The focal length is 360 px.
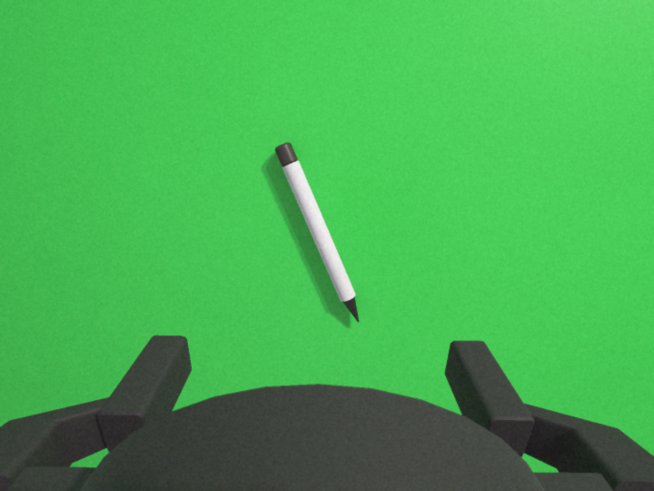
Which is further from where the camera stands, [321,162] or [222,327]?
[222,327]

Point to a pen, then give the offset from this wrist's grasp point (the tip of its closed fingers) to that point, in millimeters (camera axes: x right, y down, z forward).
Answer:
(317, 225), offset (-3, -44, 83)

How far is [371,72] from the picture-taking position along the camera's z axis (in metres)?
0.176

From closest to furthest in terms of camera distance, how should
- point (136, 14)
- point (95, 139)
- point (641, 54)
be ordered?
point (641, 54) → point (136, 14) → point (95, 139)

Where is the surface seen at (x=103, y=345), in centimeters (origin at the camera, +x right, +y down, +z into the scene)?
(-15.1, 6.8, 24.2)

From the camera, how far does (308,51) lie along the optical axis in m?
0.178

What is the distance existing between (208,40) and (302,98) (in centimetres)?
5.6

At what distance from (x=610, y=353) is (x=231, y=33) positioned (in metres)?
0.263

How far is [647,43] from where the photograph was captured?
15.8 cm

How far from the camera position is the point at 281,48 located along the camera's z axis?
0.587 ft

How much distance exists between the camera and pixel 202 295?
0.728ft

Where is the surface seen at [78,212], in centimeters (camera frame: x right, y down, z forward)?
(-15.1, -2.0, 21.8)

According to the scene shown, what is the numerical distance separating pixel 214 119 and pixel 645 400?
0.284m

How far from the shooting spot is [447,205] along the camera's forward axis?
0.617ft

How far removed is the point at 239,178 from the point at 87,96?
95 millimetres

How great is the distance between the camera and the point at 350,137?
186 mm

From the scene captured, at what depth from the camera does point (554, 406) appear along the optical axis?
20.9 centimetres

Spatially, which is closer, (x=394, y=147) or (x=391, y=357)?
(x=394, y=147)
